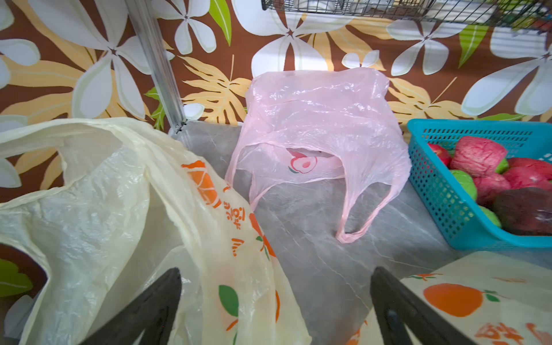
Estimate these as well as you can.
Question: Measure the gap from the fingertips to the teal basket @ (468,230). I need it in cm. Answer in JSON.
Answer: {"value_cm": 36.0}

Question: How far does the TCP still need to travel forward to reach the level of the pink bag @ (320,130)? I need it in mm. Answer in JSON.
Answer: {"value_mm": 317}

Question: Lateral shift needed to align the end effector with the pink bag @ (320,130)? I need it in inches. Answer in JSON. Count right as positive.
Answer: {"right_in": 3.7}

